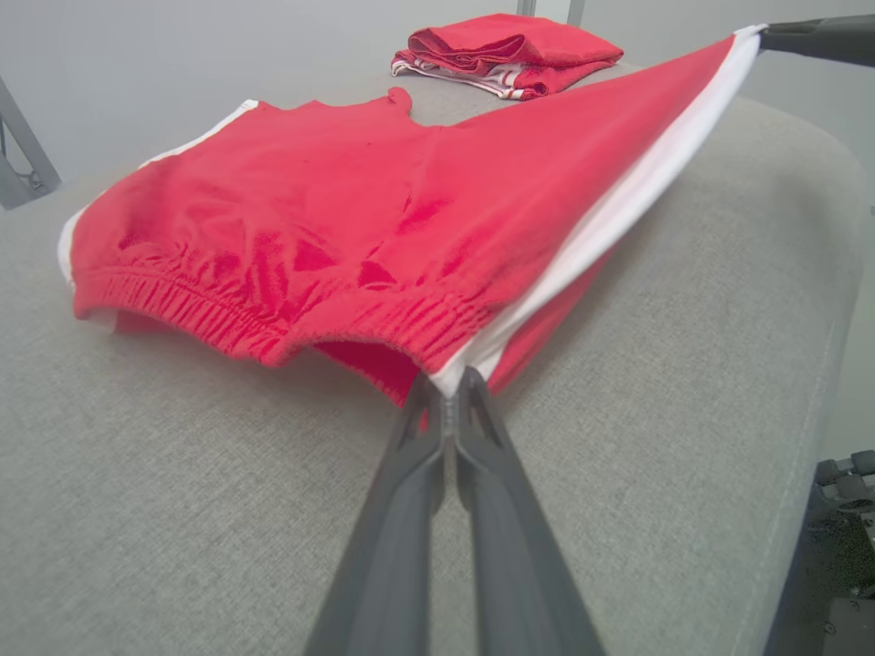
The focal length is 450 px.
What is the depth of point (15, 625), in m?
0.128
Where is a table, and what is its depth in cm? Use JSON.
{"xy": [56, 474], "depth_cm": 15.8}
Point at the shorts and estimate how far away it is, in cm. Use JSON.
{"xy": [513, 50], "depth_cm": 39.6}
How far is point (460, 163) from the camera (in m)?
0.273
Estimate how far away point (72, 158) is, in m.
0.542
